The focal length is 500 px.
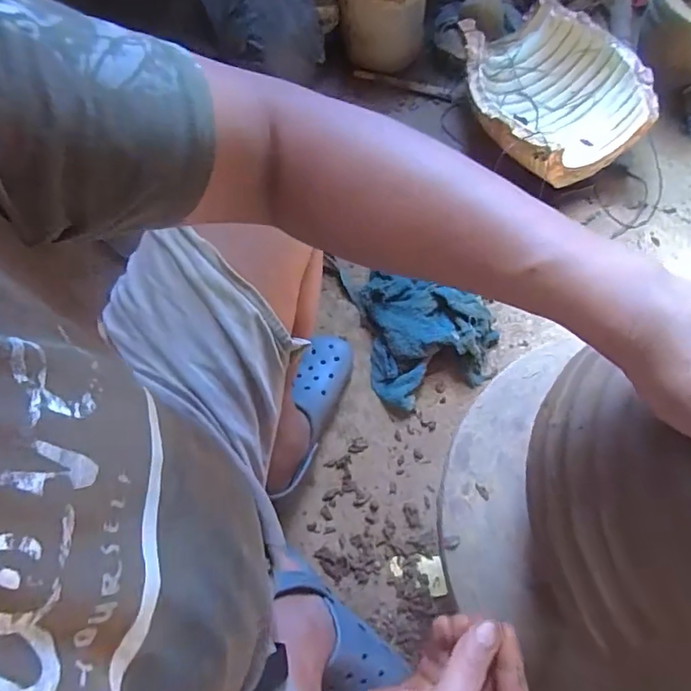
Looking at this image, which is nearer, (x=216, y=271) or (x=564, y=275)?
(x=564, y=275)

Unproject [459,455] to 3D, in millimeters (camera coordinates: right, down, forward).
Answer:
(118, 111, 519)

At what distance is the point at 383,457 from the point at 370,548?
0.126 metres

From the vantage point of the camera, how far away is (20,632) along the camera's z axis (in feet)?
0.668

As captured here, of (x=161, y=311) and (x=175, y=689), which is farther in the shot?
(x=161, y=311)

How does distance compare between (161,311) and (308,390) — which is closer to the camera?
(161,311)

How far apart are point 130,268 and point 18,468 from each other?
33.6 centimetres

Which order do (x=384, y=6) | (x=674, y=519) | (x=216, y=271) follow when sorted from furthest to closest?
1. (x=384, y=6)
2. (x=216, y=271)
3. (x=674, y=519)

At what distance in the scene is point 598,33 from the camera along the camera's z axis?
86.2cm

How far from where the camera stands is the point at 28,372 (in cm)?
20.7

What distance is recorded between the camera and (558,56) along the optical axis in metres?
0.907

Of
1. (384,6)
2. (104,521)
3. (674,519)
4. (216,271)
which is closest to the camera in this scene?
(104,521)

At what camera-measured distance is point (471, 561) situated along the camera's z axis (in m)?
0.493

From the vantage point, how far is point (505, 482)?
502 mm

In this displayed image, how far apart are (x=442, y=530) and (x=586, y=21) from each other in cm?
94.0

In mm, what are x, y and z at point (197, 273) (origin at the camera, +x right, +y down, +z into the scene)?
(-135, -68, 469)

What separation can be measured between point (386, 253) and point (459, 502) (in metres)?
0.304

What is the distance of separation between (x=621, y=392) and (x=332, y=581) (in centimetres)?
54.5

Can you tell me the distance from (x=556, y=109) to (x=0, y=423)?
3.452 ft

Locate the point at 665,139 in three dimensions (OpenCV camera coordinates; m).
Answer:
(0.650, -0.418, 0.944)

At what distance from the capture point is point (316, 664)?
0.565m

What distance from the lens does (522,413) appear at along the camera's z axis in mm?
518

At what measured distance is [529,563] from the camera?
47.9cm
